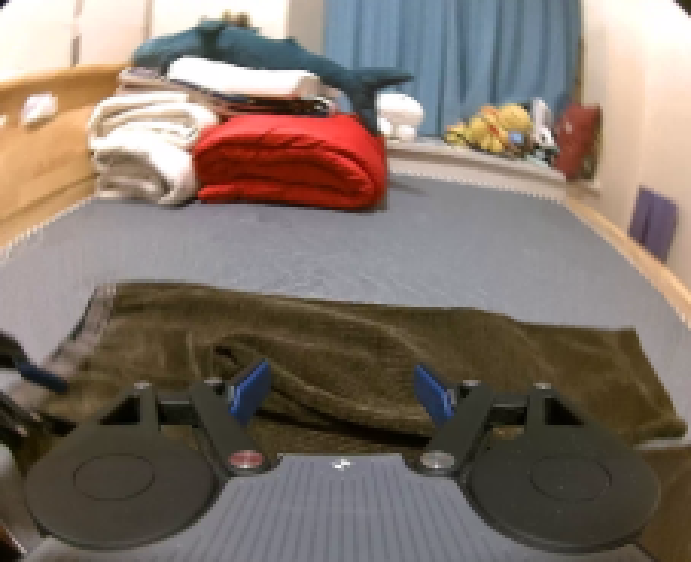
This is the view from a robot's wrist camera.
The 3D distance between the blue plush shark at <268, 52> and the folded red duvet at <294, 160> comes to 49.1 centimetres.
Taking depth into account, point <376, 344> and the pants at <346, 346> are 4.0 centimetres apart.
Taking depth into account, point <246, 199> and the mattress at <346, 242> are 42.2 centimetres apart.
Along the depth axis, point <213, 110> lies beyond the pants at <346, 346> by 48.0 centimetres.
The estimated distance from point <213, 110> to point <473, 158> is 105.8 centimetres.
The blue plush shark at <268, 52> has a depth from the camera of 87.7 centimetres.
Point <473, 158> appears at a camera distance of 124.3 centimetres.
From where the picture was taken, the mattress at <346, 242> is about 71.6 centimetres away.
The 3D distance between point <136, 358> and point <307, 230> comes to 52.4 centimetres.
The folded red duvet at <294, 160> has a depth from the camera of 83.0 centimetres.
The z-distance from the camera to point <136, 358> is 34.2 centimetres.
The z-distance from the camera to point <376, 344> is 40.7 centimetres.
